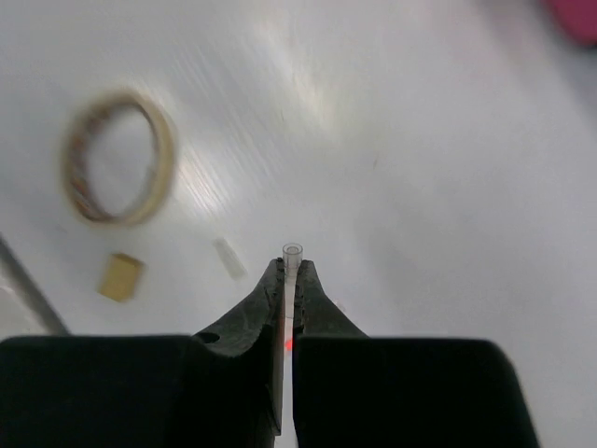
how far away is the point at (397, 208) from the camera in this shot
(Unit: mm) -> The depth is 298 mm.
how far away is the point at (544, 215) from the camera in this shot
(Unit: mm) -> The depth is 294 mm.
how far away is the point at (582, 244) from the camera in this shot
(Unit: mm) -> The depth is 295 mm.
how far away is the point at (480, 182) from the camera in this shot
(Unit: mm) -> The depth is 295 mm.
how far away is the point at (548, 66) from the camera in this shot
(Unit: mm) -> The depth is 288 mm.
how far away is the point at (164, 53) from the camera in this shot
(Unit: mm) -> The depth is 297 mm.
